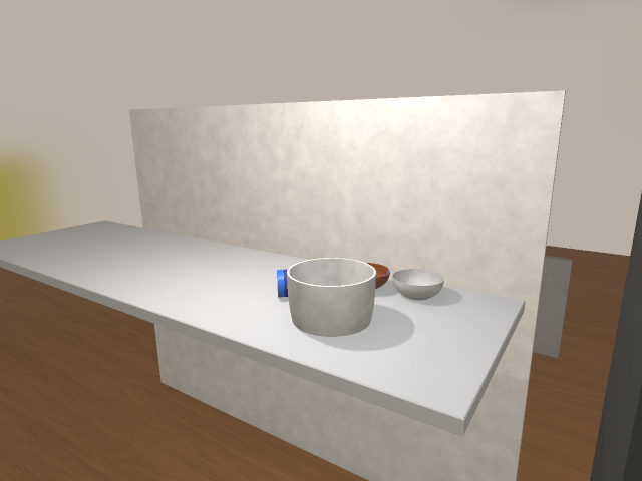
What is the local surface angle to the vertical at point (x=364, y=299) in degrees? ~2 deg
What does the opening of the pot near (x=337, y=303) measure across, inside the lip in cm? ~17 centimeters
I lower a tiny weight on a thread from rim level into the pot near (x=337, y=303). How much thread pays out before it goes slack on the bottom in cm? ~10 centimeters
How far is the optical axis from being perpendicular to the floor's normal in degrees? ~15 deg
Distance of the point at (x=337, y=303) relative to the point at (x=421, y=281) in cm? ~35 centimeters
